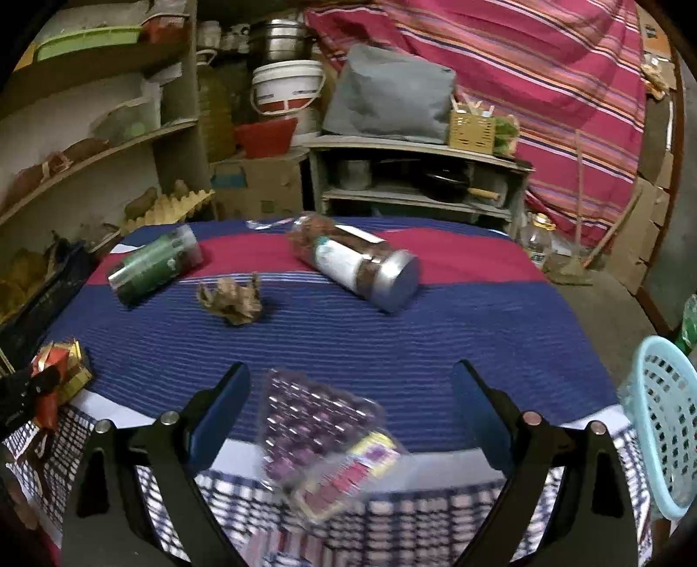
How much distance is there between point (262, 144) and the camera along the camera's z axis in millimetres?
773

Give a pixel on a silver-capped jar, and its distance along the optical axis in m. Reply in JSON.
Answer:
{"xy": [355, 266], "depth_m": 0.235}

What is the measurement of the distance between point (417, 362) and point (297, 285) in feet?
0.482

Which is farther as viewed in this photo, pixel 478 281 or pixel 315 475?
pixel 478 281

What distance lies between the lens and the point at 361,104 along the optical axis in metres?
0.803

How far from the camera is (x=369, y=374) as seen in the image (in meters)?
0.196

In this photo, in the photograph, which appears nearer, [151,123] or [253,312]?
[253,312]

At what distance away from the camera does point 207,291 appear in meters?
0.215

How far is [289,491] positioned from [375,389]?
96mm

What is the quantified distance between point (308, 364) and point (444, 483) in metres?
0.135

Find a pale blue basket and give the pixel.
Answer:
(667, 419)

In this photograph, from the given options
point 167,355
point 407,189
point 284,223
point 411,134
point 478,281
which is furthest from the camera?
point 407,189

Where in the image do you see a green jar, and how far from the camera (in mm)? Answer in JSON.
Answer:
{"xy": [155, 264], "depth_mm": 263}

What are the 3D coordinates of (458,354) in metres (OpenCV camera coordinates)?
(0.089, 0.055, 0.202)

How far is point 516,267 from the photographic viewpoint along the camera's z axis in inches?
11.19

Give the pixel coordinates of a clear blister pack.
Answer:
(318,428)

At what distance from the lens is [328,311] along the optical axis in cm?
25.0

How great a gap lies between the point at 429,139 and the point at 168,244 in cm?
83.4

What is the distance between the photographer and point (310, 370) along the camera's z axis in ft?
0.653

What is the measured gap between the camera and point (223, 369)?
0.198 m

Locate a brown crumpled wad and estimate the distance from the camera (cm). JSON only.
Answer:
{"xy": [231, 299], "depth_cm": 22.1}

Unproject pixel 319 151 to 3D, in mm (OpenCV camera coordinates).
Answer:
(-105, -461, 836)
